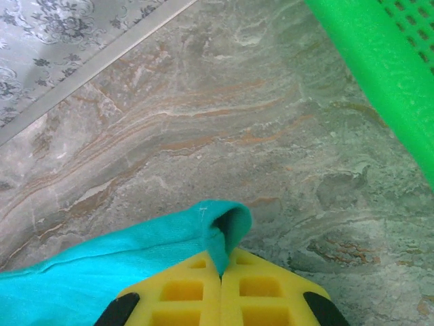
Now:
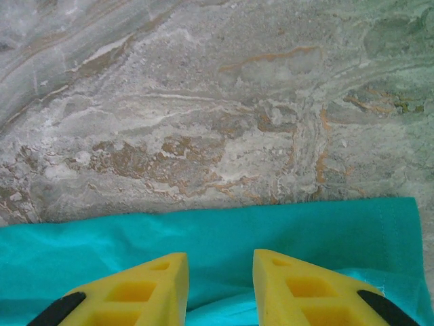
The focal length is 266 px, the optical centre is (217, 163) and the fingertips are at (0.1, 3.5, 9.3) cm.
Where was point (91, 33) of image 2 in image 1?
[79, 176]
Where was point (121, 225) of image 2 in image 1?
out of view
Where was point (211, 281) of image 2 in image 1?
out of view
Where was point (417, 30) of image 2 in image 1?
[361, 186]
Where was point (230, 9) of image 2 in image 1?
[196, 160]
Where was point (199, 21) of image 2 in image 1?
[171, 169]
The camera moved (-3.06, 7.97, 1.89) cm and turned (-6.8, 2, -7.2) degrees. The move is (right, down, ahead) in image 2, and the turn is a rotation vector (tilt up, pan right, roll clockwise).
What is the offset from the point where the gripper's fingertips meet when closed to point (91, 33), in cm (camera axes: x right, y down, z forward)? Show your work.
In image 1: (79, 176)
Lens distortion: small
Without the rotation = (79, 176) rotated by (6.8, -2, 7.2) degrees = (68, 126)
Shift in y = 126 − 33 = 93 px
Pixels from centre = 126 − 163 = -37 px
Depth = (focal length × move down − pixels from centre × move ahead) ÷ shift = (266 × 7.97 − (-37) × 1.89) ÷ 93 = (2120.02 − (-69.93)) ÷ 93 = 2189.95 ÷ 93 = 23.5 cm
Right of the camera ≈ -11.4 cm
Down from the camera ≈ -11.6 cm
From the fingertips = (right, down, depth) − fingertips = (-11.4, -11.6, 23.5) − (0.1, 3.5, 9.3) = (-11.5, -15.1, 14.2) cm
Is that point where the fingertips would close? no
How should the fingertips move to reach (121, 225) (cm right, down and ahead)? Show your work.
In image 1: out of view, so can't triangulate
Depth ≈ 20.4 cm
Right of the camera = (x − centre x) × depth ÷ focal length = (121 − 217) × 20.4 ÷ 266 = -7.4 cm
Down from the camera = (y − centre y) × depth ÷ focal length = (225 − 163) × 20.4 ÷ 266 = 4.8 cm
From the fingertips = (right, down, depth) − fingertips = (-7.4, 4.8, 20.4) − (0.1, 3.5, 9.3) = (-7.5, 1.3, 11.1) cm
Is that point where the fingertips would close? no
